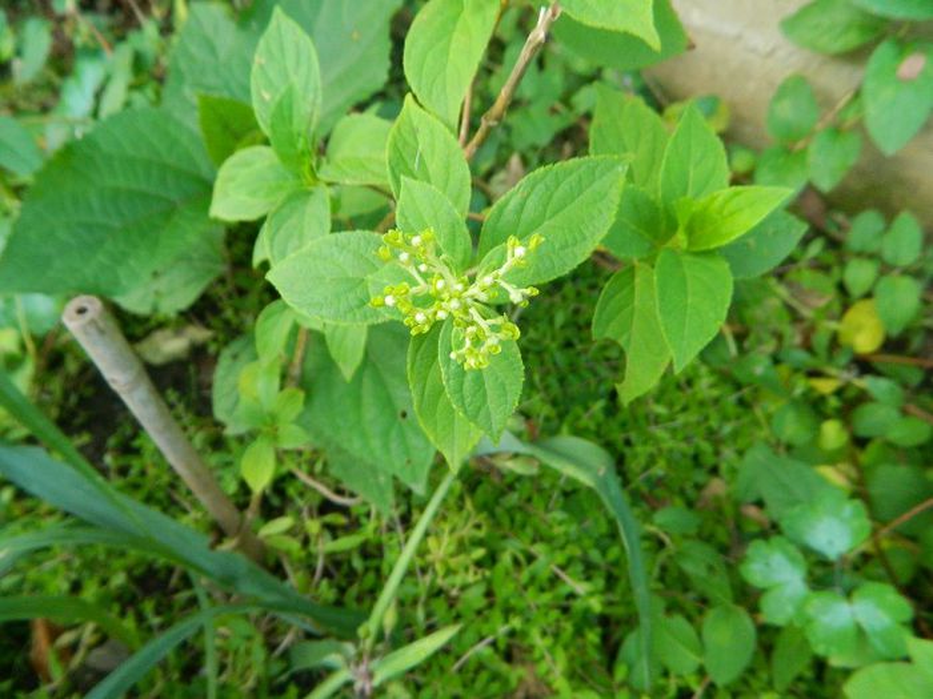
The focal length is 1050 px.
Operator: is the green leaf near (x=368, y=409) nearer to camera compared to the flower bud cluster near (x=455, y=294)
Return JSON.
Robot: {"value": false}
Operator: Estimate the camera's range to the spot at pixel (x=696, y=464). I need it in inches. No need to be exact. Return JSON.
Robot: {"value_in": 26}
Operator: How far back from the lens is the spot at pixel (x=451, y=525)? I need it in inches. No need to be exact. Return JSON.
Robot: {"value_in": 24}
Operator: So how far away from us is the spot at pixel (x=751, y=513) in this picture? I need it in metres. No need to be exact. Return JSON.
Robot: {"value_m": 0.64}
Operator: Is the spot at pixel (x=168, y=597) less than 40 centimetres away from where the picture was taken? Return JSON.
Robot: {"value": false}
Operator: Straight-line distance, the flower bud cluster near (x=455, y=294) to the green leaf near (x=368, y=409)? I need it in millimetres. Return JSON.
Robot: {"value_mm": 192}
